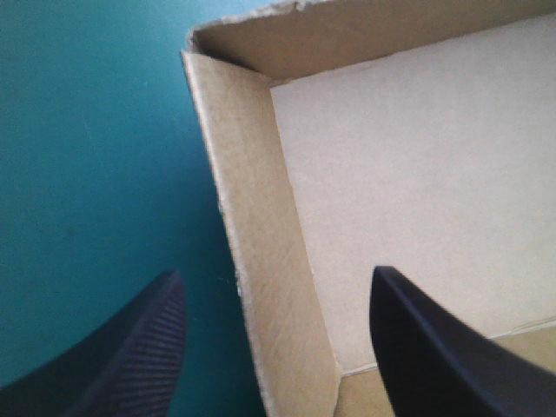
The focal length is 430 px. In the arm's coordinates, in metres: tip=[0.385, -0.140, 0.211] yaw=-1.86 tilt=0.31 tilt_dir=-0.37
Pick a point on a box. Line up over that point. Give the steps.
Box: at (379, 132)
Spot straight below the gripper: (274, 253)
Offset right in the picture ~ 0.063 m
Offset up in the picture ~ 0.054 m
Picture right, in the arm's axes = (cos(yaw), sin(yaw)) = (cos(-1.86), sin(-1.86)) = (-0.285, -0.958)
Picture up, in the arm's axes = (-sin(yaw), cos(yaw)) = (0.958, -0.285)
Move = offset right * picture right + offset up * picture up = 0.063 * (-0.285, -0.958) + 0.054 * (0.958, -0.285) = (0.034, -0.076) m
New position = tip + move = (0.385, -0.140) + (0.034, -0.076) = (0.419, -0.216) m
Length of the move = sqrt(0.034**2 + (-0.076)**2) = 0.083 m
Lined up before the move (within 0.02 m)? 0.083 >= 0.02, so no
